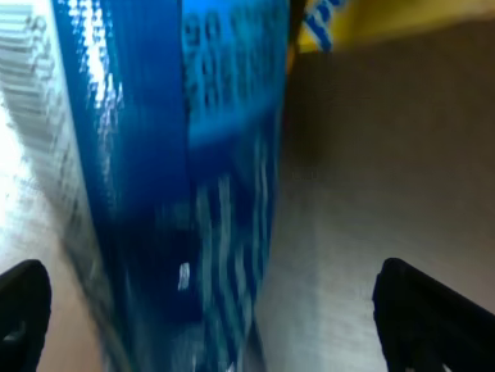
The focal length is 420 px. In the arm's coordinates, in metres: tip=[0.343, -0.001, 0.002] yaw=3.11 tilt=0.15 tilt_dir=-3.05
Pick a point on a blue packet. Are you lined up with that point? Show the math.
Blue packet: pixel (128, 0)
Spot straight below the gripper: (197, 247)
Offset right in the image ≈ -0.012 m
Offset up in the image ≈ 0.066 m
Image right, in the arm's axes = (cos(yaw), sin(yaw)) = (cos(3.11), sin(3.11)) = (-1.000, 0.032)
Image up, in the arm's axes = (-sin(yaw), cos(yaw)) = (-0.032, -1.000)
Move = offset right * image right + offset up * image up = -0.012 * (-1.000, 0.032) + 0.066 * (-0.032, -1.000) = (0.010, -0.066) m
Goal = tip + move = (0.343, -0.001) + (0.010, -0.066) = (0.353, -0.067) m
Length of the move = sqrt(0.010^2 + (-0.066)^2) = 0.067 m
Lined up (within 0.02 m)? 0.067 >= 0.02, so no
